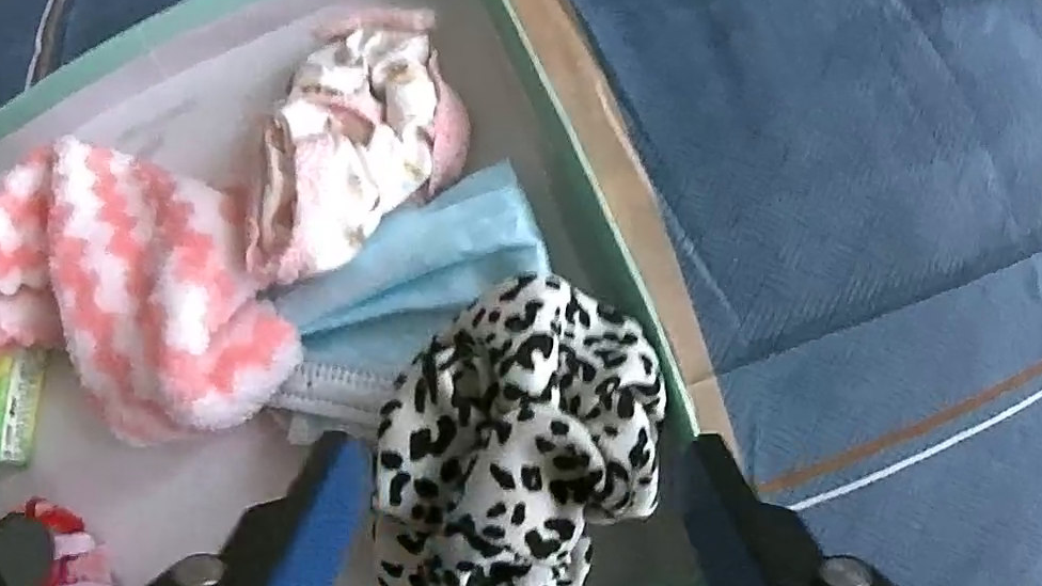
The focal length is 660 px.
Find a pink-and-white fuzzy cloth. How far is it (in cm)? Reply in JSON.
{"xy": [150, 268], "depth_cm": 14.6}
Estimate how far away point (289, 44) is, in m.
0.218
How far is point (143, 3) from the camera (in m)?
0.240
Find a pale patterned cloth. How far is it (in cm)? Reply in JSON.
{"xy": [351, 138], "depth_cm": 16.7}
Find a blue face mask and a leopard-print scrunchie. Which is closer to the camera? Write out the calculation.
Blue face mask: at (428, 274), depth: about 16.4 cm
Leopard-print scrunchie: at (511, 458), depth: about 11.7 cm
Comparison: 11.7 < 16.4
Closer: leopard-print scrunchie
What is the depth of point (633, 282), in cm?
15.1
